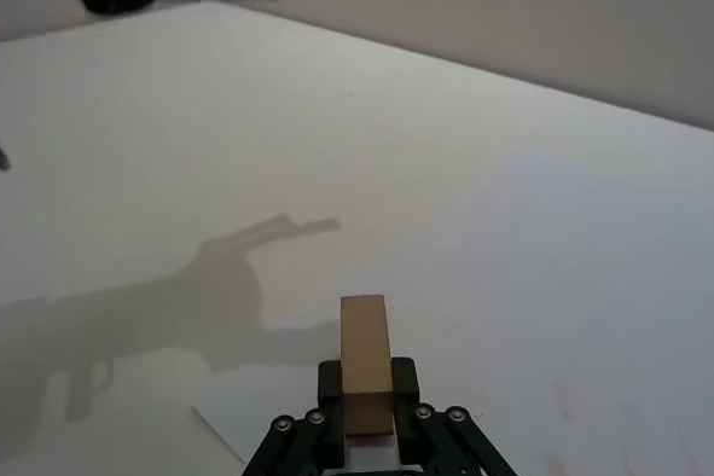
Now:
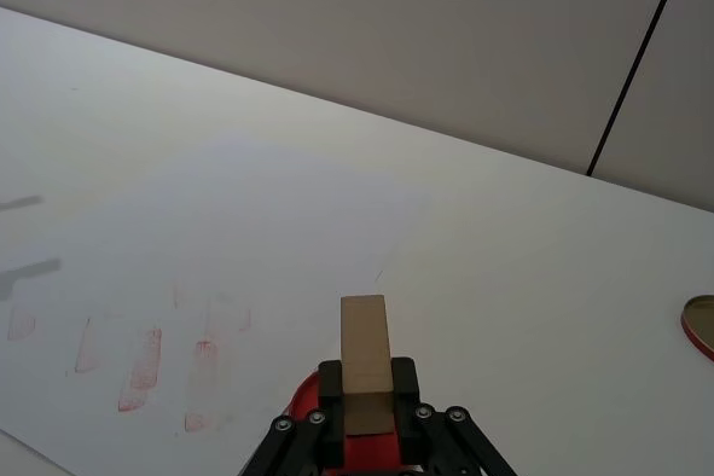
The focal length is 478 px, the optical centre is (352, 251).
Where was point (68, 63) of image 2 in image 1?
[325, 62]
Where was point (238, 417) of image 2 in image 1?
out of view
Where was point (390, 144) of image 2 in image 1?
out of view
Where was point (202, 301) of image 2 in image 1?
[584, 405]
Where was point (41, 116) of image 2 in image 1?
[313, 120]
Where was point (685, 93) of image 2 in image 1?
out of view
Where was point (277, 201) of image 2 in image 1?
[629, 252]
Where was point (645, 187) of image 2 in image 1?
out of view
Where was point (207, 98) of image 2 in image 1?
[488, 105]
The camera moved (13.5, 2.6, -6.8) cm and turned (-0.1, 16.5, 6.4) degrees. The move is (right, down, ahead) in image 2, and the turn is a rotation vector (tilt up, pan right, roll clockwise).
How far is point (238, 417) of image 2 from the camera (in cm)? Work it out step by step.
Match in image 1: out of view, so can't triangulate
Depth ≈ 23.4 cm
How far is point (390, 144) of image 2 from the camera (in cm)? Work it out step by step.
Match in image 1: out of view, so can't triangulate
Depth ≈ 46.4 cm
